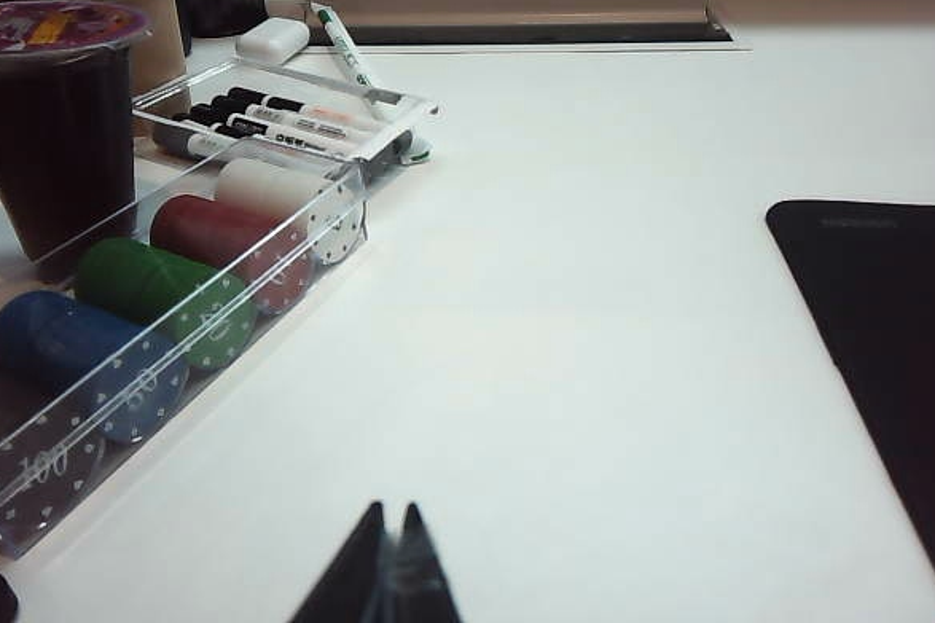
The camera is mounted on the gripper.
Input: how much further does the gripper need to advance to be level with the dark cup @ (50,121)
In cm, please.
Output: 21.6
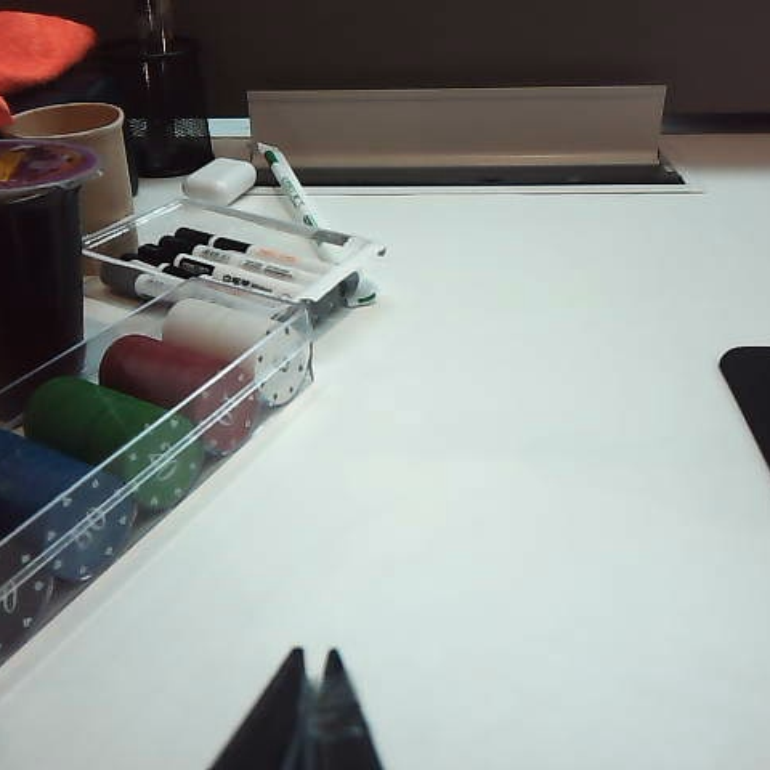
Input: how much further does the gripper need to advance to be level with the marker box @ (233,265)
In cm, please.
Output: 35.7
